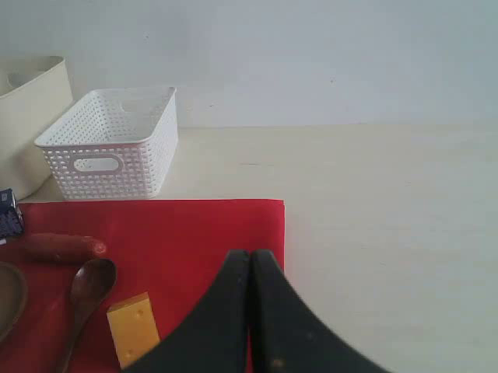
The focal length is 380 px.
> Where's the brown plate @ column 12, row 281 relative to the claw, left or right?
left
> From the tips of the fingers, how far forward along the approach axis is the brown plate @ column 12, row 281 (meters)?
0.215 meters
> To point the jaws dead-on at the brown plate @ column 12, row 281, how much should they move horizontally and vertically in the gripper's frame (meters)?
left 0.226 meters, down 0.157 meters
